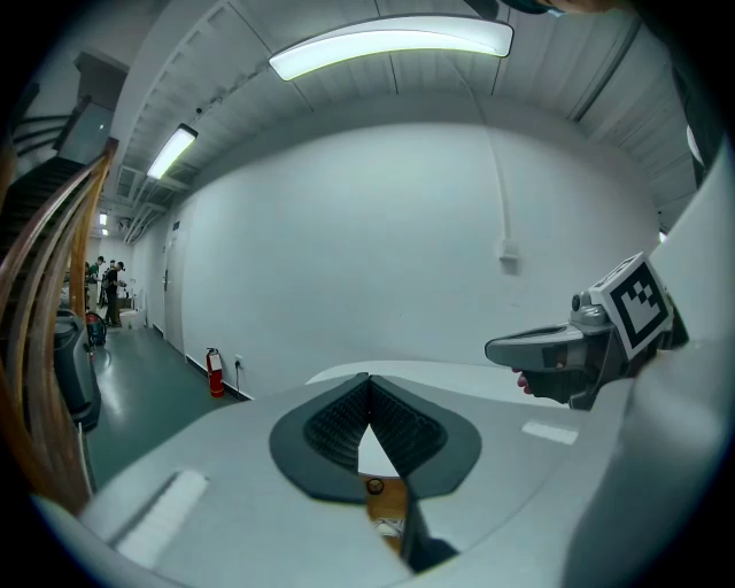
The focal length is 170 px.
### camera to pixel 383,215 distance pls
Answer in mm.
903

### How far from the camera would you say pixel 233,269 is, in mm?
1232

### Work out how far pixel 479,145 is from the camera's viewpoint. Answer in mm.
749

